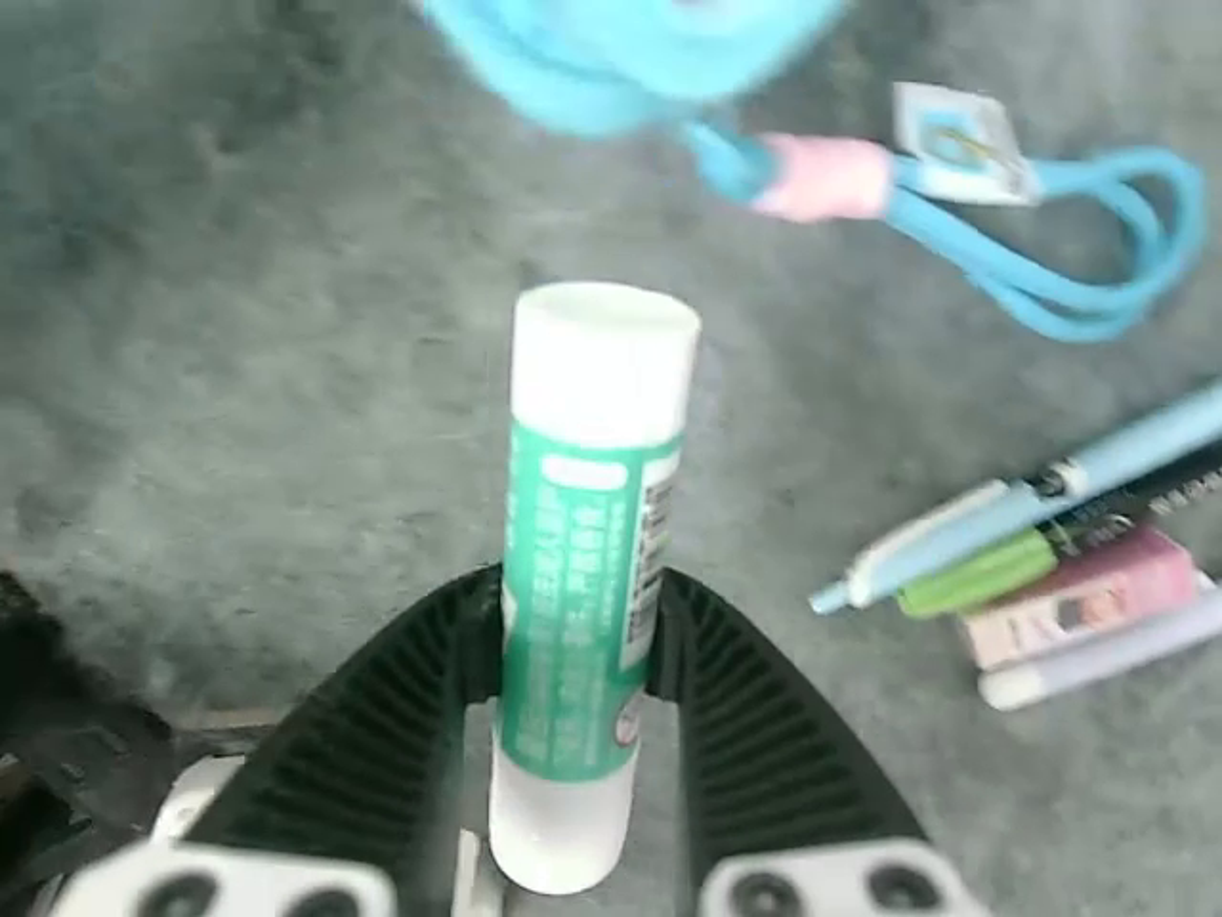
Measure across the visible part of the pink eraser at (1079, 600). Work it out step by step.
Actual size ≈ 2.1 cm
Edges: (1062, 563), (1095, 634)
Size in the image = √((1095 − 1062)² + (634 − 563)²) = 78 px
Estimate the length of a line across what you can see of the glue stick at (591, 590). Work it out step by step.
Actual size ≈ 2.1 cm
Edges: (504, 578), (655, 600)
Size in the image = √((655 − 504)² + (600 − 578)²) = 153 px
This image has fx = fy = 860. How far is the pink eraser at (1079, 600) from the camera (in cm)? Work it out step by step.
Depth = focal length × actual size ÷ size in the image = 860 × 2.1 ÷ 78 = 23.2 cm
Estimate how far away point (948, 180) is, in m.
0.199
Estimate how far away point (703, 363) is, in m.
0.214
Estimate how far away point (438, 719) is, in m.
0.098
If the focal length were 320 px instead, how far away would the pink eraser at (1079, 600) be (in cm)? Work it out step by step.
Depth = focal length × actual size ÷ size in the image = 320 × 2.1 ÷ 78 = 8.6 cm
